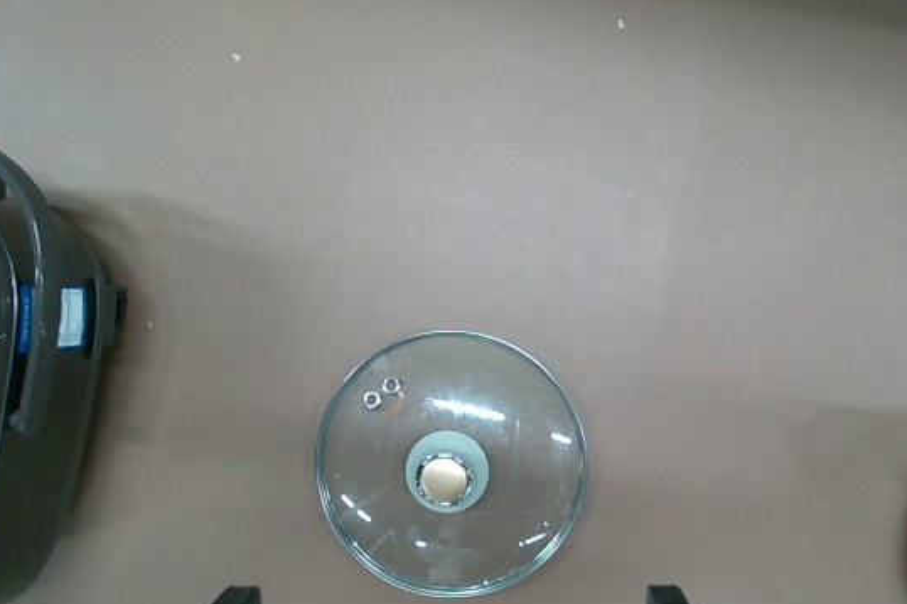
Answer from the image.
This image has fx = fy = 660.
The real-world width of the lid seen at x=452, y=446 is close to twenty-four centimetres.
